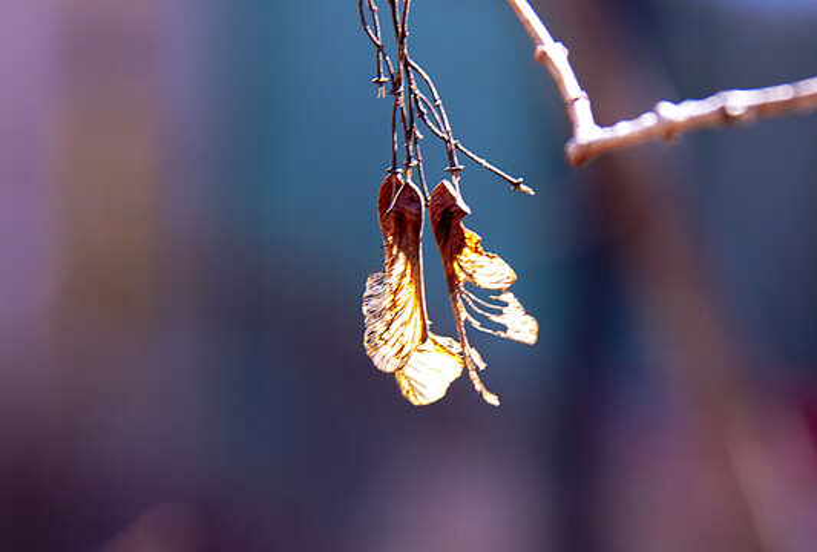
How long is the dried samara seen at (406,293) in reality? 3.5 cm or so.
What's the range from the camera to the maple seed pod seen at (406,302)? I'd say 19.7 cm.
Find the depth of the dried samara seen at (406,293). 19.7 cm, roughly.
